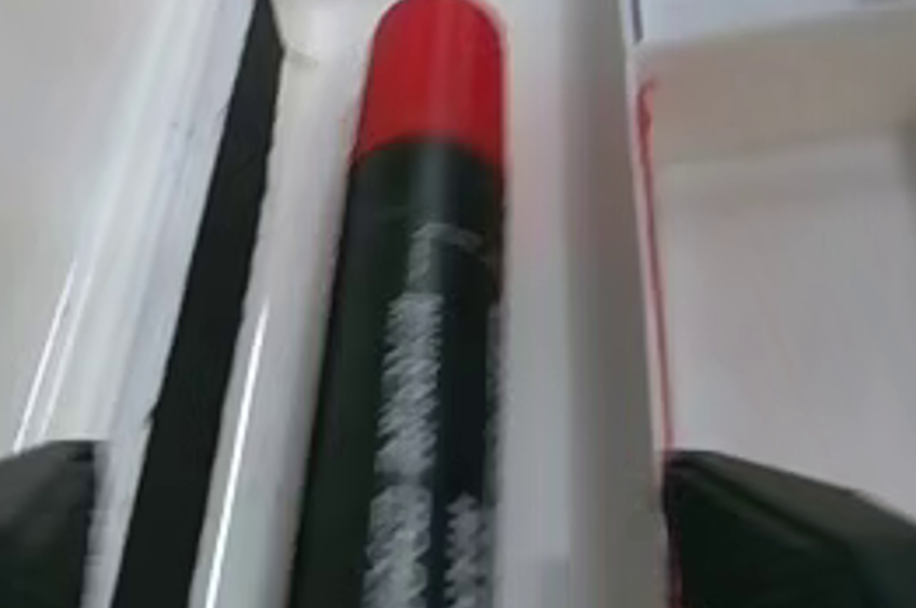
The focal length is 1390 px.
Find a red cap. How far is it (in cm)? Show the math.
Position in the image: (435, 61)
Edge pixels: (367, 72), (503, 82)
Apparent size = sqrt((503 - 367)**2 + (82 - 72)**2) = 136 px
True size ~ 1.7 cm
Distance from the camera = focal length * true size / apparent size = 1390 * 1.7 / 136 = 17.4 cm
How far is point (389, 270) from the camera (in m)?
0.143
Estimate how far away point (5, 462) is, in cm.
12.1
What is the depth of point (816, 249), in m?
0.152
